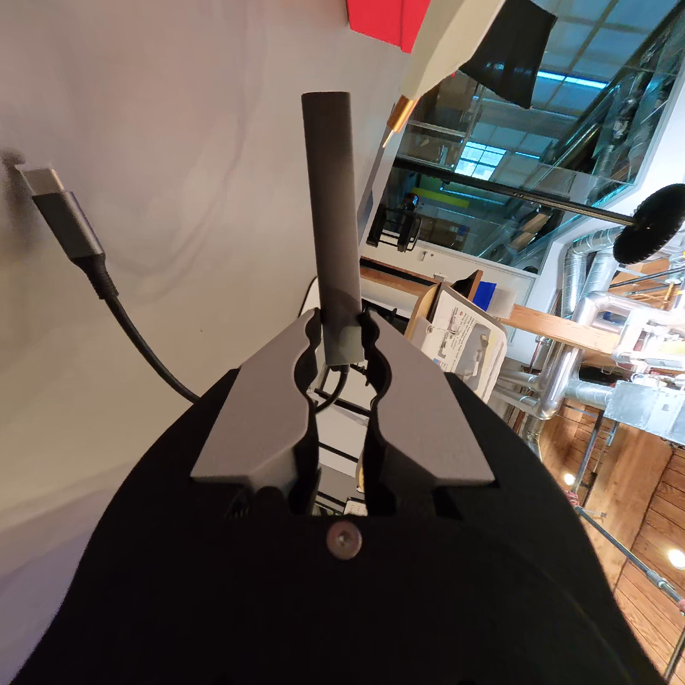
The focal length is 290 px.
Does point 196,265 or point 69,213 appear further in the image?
point 196,265

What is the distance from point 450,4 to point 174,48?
0.118 metres

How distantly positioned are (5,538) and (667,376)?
3.226 meters

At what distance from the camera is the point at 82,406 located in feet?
0.459

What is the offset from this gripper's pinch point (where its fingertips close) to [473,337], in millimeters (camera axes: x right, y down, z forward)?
(224, 6, 342)

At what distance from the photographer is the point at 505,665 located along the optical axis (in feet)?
0.124

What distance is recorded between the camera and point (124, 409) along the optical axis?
0.165 meters

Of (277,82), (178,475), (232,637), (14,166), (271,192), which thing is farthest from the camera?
(271,192)

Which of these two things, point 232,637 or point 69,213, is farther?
point 69,213

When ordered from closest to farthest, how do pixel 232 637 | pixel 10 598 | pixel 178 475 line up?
pixel 232 637
pixel 178 475
pixel 10 598

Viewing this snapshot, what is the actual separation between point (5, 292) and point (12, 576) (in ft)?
0.452

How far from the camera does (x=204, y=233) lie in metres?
0.178

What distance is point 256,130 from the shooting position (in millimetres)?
191

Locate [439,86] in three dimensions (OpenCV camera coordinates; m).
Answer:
(1.418, -3.749, 4.209)

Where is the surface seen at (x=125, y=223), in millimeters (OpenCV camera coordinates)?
(-98, -54, 130)

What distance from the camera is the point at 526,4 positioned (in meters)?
0.960

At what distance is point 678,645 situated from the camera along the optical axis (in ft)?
5.990

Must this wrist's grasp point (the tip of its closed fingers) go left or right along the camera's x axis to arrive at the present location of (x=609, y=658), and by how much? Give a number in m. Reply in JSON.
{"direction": "right", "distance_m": 0.036}

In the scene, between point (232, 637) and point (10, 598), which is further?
point (10, 598)

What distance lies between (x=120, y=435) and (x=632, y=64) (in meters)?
6.646

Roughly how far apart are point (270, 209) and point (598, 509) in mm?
3739

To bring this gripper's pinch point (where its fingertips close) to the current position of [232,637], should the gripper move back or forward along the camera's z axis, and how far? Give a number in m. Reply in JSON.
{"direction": "back", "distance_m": 0.113}

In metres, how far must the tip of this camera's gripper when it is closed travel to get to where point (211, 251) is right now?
0.105

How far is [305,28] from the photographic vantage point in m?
0.205

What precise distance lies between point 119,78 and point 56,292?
0.085 metres

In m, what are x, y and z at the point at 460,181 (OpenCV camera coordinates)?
(0.687, -0.937, 1.675)

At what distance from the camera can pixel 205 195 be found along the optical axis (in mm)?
169
